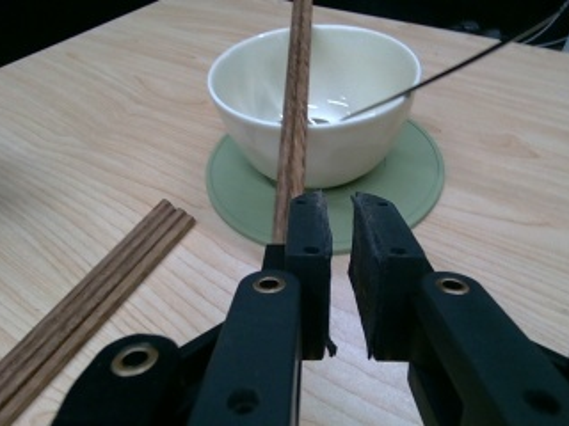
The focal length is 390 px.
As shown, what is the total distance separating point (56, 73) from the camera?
0.408 metres

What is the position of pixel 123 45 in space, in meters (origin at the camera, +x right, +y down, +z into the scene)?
(-0.180, -0.189, 0.444)

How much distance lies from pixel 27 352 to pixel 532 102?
37.3cm

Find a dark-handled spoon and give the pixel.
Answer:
(463, 64)

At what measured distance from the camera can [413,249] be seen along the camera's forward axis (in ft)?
0.249

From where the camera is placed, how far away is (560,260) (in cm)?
19.6

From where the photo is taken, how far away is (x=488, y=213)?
0.223 meters

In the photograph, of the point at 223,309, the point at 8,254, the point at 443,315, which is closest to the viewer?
the point at 443,315

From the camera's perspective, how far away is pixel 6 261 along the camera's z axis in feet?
0.775

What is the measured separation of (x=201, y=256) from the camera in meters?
0.223

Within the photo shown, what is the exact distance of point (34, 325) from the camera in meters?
0.204

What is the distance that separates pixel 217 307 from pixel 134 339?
0.457 ft

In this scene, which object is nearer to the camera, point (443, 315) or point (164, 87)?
point (443, 315)

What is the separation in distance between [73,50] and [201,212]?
32.5cm

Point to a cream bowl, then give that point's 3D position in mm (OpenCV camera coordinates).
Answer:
[349, 151], at (34, -32, 197)

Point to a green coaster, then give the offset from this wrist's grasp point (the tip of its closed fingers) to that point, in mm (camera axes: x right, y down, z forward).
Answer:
[411, 178], offset (66, -29, 132)

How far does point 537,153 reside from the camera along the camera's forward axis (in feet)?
0.836

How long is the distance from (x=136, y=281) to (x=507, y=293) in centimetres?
19.3

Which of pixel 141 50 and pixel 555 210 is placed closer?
pixel 555 210

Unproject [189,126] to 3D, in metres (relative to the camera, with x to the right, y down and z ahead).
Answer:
(-0.076, -0.070, 0.316)
